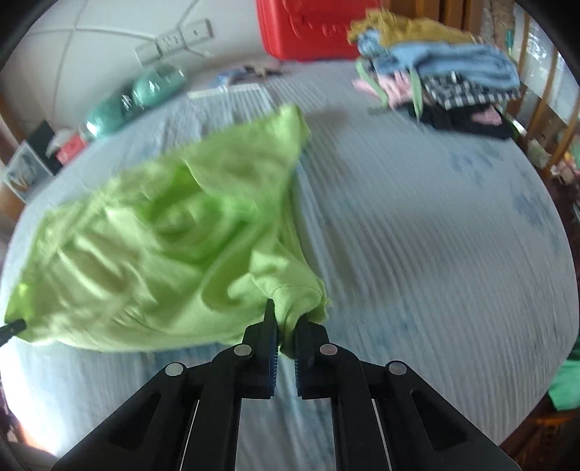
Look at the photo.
garment pixel - (163, 246)
